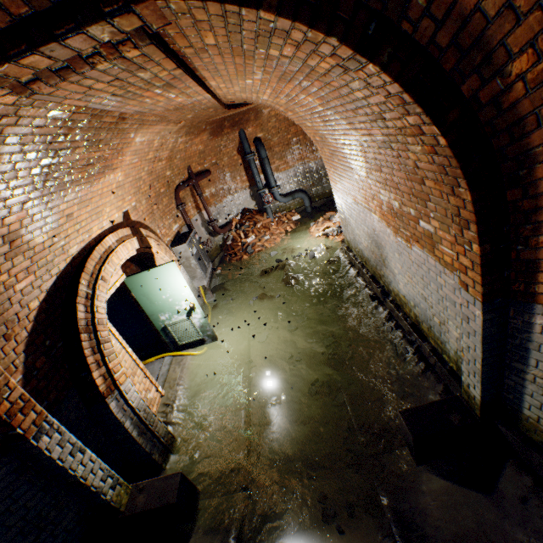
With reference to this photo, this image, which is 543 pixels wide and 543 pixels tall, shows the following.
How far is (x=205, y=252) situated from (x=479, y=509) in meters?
7.69

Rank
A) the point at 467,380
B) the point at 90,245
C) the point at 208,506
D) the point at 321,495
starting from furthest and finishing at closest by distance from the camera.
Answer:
the point at 90,245
the point at 208,506
the point at 321,495
the point at 467,380

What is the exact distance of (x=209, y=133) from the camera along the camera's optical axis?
27.8ft

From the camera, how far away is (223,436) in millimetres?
4449

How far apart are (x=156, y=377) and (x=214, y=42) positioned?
582 centimetres

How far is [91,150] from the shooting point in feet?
10.8

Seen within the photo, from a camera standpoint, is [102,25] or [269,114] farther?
[269,114]

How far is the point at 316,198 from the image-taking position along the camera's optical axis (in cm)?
1177

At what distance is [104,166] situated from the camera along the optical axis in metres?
3.93

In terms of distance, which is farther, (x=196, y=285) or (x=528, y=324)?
(x=196, y=285)

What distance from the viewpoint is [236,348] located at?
6211 mm

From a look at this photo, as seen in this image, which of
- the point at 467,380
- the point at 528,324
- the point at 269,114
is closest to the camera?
the point at 528,324

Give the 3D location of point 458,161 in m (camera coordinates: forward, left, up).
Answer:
(1.63, -1.12, 0.66)

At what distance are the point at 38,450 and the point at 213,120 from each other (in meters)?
8.13

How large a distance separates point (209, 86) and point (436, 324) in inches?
175

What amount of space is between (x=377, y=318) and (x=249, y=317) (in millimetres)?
3206

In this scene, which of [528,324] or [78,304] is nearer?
[528,324]

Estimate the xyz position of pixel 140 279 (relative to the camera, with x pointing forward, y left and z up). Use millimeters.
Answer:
(5309, 2563, -158)

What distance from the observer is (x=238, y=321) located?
22.8ft

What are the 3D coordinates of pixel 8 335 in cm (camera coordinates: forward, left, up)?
(270, 262, -64)

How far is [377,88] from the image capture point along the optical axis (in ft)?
5.33

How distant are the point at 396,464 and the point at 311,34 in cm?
423

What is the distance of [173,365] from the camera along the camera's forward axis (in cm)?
589
